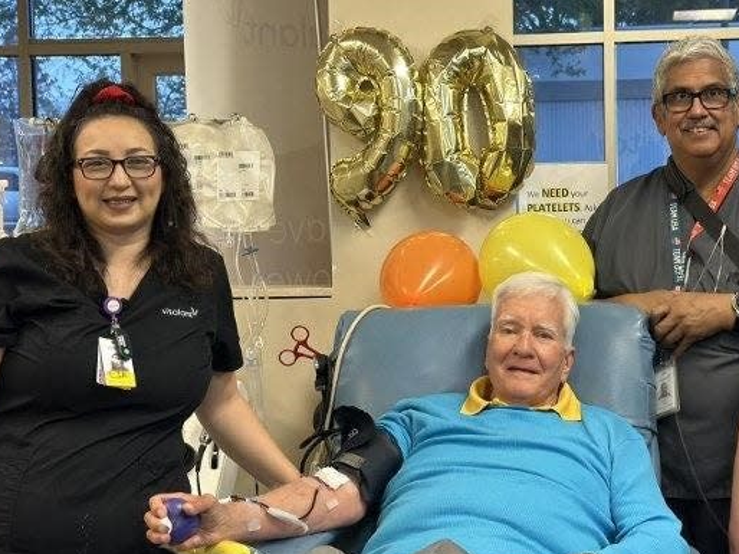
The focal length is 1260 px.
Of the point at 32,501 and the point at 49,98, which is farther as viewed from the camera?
the point at 49,98

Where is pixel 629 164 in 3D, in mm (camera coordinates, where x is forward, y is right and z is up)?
(6382, 1330, 575)

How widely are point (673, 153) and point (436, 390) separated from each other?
70cm

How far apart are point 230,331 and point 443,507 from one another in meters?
0.48

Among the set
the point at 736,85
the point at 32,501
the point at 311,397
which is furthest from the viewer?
the point at 311,397

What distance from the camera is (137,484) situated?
203 centimetres

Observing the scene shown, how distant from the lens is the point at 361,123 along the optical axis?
3.00 m

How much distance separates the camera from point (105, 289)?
2.06 meters

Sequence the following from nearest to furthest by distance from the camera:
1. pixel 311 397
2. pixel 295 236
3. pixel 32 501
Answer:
1. pixel 32 501
2. pixel 311 397
3. pixel 295 236

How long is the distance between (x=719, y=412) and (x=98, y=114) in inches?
52.1

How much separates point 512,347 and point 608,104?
4139 mm

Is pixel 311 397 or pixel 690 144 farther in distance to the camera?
pixel 311 397

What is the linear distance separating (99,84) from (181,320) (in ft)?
1.39

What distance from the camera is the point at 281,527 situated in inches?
86.2

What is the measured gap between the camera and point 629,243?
2.63 m

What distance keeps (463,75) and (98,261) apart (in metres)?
1.21

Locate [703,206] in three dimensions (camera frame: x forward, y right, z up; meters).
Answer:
(2.52, 0.68, 0.14)

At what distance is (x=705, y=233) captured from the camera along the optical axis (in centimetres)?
251

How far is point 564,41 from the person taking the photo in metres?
6.36

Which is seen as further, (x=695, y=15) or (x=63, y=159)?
(x=695, y=15)

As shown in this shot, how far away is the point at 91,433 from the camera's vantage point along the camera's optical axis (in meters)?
2.01

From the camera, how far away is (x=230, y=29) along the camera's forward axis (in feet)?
12.2

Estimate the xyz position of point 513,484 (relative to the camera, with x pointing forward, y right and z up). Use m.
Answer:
(2.24, 0.26, -0.37)
